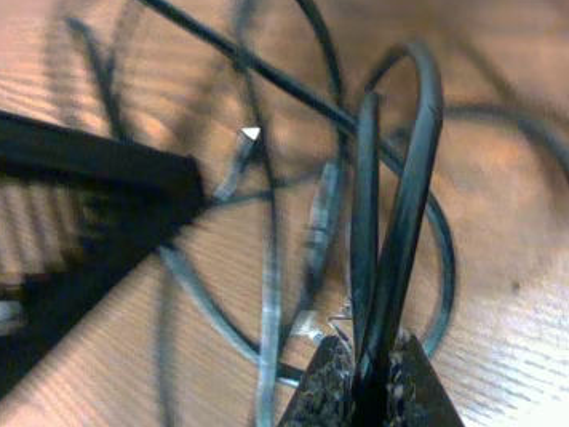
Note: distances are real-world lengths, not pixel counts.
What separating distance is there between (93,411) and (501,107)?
275 millimetres

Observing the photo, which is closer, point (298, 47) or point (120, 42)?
point (298, 47)

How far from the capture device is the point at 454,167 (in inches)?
7.00

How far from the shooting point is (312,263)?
0.217 meters

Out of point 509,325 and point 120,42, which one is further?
point 120,42

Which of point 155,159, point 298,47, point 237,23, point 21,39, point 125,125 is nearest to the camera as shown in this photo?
point 155,159

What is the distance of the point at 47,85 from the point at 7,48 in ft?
0.304

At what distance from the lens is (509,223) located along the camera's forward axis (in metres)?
0.163

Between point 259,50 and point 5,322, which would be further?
point 259,50

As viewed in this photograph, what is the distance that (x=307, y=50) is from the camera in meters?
0.233

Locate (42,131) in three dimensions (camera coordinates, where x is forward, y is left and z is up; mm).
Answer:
(116, 50, 17)

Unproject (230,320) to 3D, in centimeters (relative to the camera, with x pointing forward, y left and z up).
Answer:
(24.6, 2.3, -4.9)

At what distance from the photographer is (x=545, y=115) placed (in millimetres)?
158

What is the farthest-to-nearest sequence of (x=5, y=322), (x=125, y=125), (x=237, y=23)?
(x=125, y=125), (x=237, y=23), (x=5, y=322)

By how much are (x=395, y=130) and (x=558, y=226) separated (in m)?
0.071

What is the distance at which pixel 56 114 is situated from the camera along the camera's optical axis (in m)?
0.389

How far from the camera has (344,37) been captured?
219mm

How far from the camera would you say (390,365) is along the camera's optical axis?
8.5 centimetres

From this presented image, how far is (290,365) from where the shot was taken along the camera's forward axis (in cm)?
22.0

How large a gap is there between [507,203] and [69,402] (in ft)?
0.935

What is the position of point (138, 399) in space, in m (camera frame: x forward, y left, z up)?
(0.287, 0.075, -0.097)

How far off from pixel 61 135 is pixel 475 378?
13.9 cm
